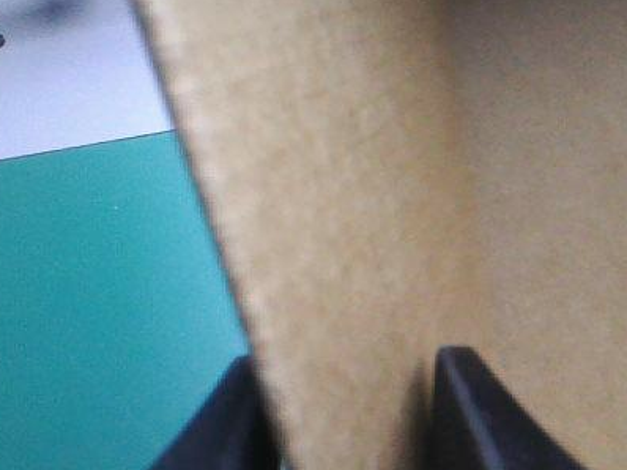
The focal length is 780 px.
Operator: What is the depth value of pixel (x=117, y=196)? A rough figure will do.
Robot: 54 cm.
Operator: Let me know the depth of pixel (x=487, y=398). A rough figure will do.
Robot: 10 cm.
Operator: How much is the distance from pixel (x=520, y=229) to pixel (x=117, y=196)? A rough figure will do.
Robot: 39 cm.
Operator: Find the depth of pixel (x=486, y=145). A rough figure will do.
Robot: 19 cm.
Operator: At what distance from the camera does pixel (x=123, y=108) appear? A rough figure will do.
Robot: 153 cm.
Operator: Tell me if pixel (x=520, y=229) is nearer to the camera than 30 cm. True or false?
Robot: True.
